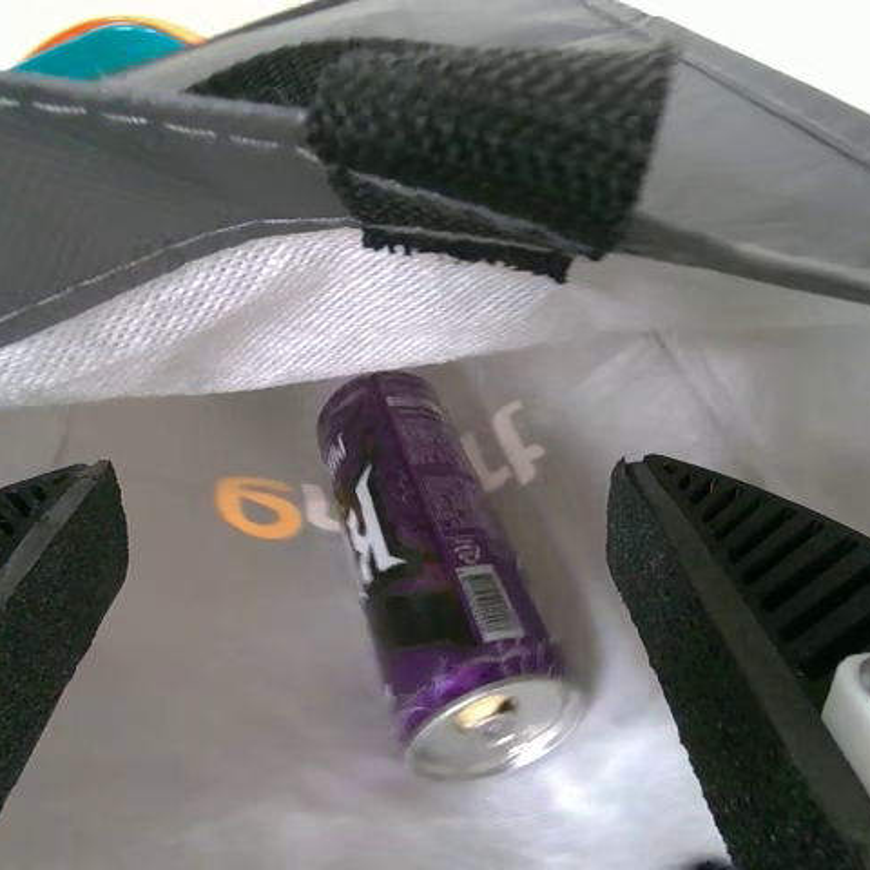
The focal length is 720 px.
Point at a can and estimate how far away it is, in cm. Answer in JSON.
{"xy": [483, 698], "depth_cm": 20.3}
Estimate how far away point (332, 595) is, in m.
0.267
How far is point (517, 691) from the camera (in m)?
0.206
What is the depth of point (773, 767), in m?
0.064
